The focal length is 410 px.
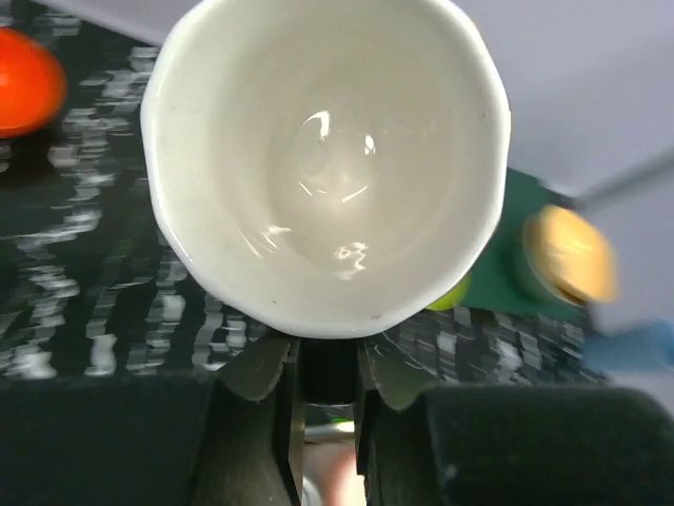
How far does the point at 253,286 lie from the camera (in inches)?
3.78

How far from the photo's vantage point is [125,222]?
1.429 ft

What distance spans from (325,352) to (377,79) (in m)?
0.07

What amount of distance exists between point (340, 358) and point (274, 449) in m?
0.05

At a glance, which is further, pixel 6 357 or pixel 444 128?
pixel 6 357

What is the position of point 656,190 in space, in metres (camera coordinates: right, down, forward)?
(0.611, -0.128, 0.779)

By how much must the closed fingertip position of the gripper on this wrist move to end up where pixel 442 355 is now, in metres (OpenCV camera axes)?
(0.150, 0.121, 0.431)

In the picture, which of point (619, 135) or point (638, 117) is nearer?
point (638, 117)

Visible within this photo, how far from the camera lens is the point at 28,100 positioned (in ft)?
1.28

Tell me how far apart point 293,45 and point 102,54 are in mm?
515

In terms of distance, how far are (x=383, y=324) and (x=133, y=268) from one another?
1.303 feet

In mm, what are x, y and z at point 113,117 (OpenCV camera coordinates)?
(-259, -160, 468)

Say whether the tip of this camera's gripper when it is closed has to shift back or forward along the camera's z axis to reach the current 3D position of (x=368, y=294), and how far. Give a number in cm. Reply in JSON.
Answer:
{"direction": "back", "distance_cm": 4.8}

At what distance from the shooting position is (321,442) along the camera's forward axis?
0.44 metres

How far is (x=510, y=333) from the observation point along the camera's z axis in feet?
2.17

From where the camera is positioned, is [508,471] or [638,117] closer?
[508,471]

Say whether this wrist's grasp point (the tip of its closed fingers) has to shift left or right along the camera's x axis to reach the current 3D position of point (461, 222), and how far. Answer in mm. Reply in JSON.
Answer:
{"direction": "right", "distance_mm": 31}

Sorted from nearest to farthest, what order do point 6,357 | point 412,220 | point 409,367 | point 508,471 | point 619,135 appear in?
point 508,471, point 409,367, point 412,220, point 6,357, point 619,135

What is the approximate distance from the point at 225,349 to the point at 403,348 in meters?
0.24

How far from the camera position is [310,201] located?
11.7 cm

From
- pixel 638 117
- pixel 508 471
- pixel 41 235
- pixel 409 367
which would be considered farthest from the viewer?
pixel 638 117

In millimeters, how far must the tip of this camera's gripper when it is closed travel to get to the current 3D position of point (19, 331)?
356

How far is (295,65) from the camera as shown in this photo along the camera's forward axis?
10.0cm

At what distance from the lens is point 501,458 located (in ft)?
0.10

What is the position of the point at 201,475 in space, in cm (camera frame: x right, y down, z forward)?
(-1.3, 2.1, 3.8)

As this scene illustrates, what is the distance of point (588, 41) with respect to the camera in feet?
1.78

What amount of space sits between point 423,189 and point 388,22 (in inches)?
1.55
